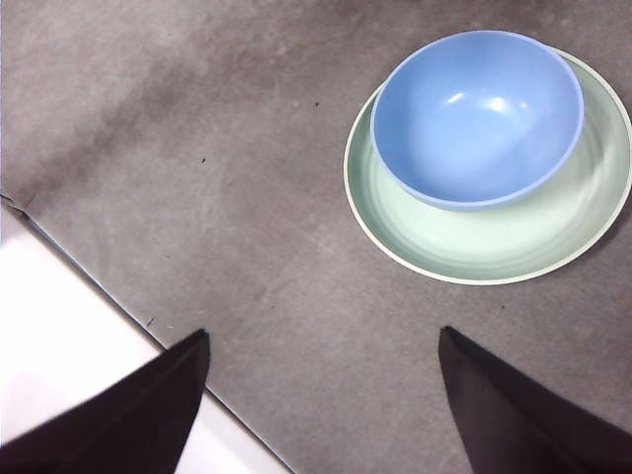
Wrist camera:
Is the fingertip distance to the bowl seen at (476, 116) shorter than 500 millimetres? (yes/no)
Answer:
Yes.
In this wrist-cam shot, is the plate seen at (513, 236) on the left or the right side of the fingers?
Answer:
right
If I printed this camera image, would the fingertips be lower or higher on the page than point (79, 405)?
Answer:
Higher.
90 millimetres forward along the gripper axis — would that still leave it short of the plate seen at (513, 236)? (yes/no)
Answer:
Yes.
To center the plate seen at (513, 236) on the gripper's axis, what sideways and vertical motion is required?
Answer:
Right: 137 millimetres, then down: 46 millimetres.
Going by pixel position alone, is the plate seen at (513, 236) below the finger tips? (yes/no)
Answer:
No.
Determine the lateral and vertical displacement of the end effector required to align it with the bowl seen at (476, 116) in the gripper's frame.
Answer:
Right: 125 millimetres, then up: 31 millimetres.
